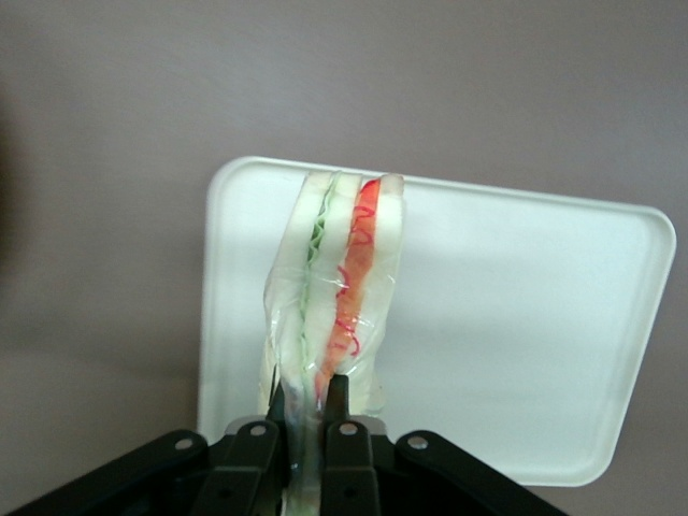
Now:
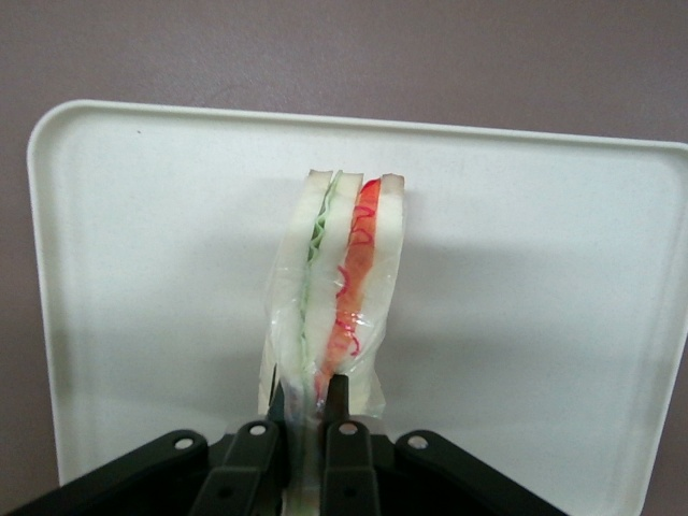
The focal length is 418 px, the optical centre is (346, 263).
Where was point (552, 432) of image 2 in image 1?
[553, 403]
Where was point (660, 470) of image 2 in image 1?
[624, 431]
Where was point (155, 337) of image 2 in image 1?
hidden
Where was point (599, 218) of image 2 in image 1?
[595, 253]
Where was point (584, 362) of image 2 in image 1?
[578, 353]
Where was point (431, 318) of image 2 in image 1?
[477, 319]
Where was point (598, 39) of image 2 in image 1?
[601, 133]
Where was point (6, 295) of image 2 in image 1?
[166, 291]
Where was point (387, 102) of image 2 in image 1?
[460, 167]
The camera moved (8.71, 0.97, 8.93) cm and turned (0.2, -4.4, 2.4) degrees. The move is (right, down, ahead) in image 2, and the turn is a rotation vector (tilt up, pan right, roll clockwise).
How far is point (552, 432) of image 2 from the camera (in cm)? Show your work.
Same point in image 1: (553, 403)
Lens distortion: small
Without the rotation = (553, 403) rotated by (-0.2, 4.4, -2.4) degrees = (601, 401)
Shift in x = 601 − 552 = 49 px
Pixels from centre = 601 − 346 = 255 px
Depth = (focal length × move right − pixels from centre × move ahead) / shift = (418 × 8.71 − 255 × 8.93) / 49 = (3640.78 − 2277.15) / 49 = 1363.63 / 49 = 27.8 cm
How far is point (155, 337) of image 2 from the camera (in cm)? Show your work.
Same point in image 1: hidden, so can't triangulate
Estimated depth ≈ 25.0 cm
